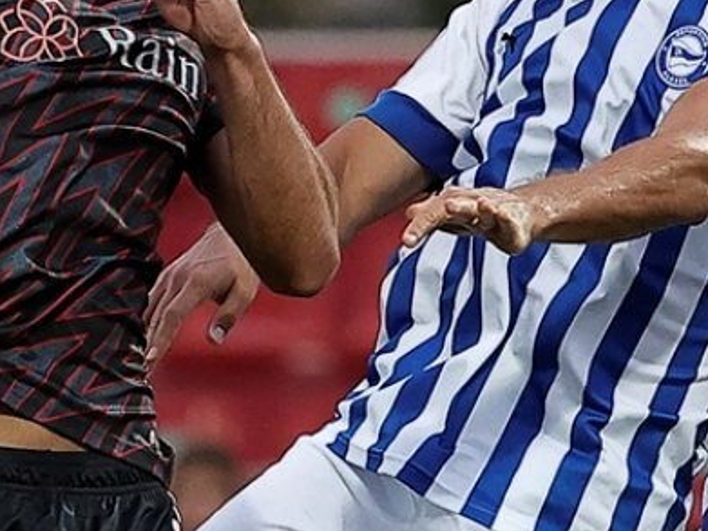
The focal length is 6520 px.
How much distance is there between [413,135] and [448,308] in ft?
1.44

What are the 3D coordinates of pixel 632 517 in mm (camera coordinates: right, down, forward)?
(466, 420, 10902)

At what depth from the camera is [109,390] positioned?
10.0 metres

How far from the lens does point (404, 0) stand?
1874 inches

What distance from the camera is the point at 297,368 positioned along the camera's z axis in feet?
80.3

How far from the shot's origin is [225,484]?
61.7 feet

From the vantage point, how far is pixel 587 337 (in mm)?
10927

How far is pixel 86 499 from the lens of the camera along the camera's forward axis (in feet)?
32.6

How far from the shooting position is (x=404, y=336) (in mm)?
11411

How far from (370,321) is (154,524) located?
1424 cm

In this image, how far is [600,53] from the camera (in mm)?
11027

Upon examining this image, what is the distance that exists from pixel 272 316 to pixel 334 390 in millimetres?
362

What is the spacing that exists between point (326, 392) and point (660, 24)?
1352cm

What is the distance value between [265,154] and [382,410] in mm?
1406

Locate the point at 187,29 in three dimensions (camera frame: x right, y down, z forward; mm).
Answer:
(-247, -349, 9651)

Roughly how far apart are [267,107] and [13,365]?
1.78 feet

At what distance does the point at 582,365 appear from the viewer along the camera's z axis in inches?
431

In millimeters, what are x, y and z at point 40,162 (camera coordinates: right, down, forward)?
(-472, -155, 9819)
